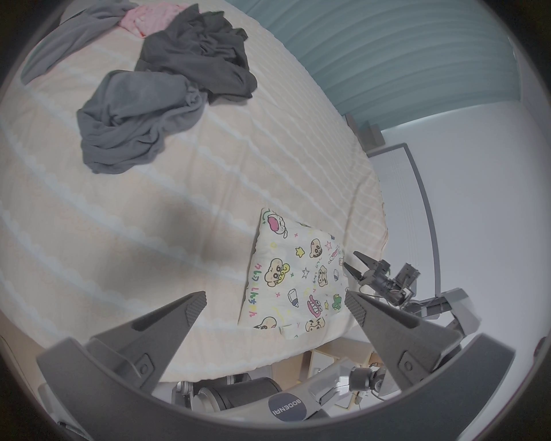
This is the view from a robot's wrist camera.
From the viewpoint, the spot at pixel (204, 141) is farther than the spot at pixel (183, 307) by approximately 143 mm.
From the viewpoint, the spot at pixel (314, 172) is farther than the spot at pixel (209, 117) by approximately 226 mm.
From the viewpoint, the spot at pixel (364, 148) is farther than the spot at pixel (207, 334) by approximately 1159 mm.
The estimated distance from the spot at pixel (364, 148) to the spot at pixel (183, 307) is 1788 mm.
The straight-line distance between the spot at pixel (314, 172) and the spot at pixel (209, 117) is 330 mm.
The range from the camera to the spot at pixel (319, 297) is 300 mm.
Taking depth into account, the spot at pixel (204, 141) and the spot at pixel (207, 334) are 291 mm apart.
